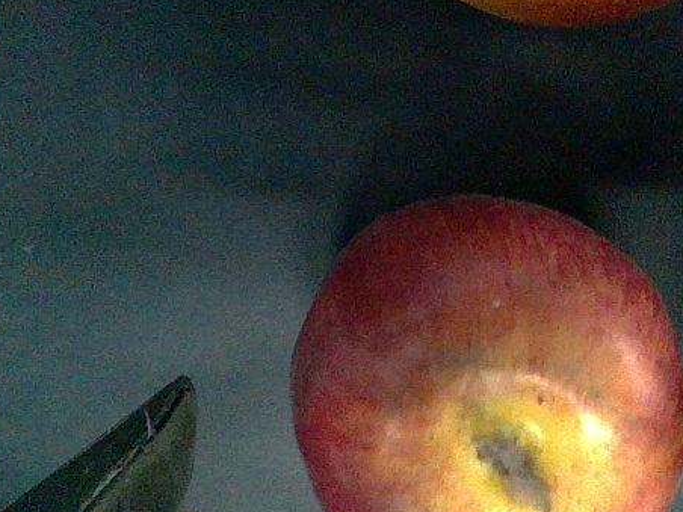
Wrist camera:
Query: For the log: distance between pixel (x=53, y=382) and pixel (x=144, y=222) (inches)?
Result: Somewhere around 2.0 in.
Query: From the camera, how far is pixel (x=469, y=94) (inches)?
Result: Close to 5.5 in.
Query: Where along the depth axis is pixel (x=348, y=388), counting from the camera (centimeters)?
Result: Pixel (x=348, y=388) sits about 8.9 cm away.
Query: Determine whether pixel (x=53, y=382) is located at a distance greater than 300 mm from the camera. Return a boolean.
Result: false
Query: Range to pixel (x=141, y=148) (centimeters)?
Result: It's roughly 15.1 cm from the lens.
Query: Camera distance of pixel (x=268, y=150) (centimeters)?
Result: About 14.8 cm from the camera.
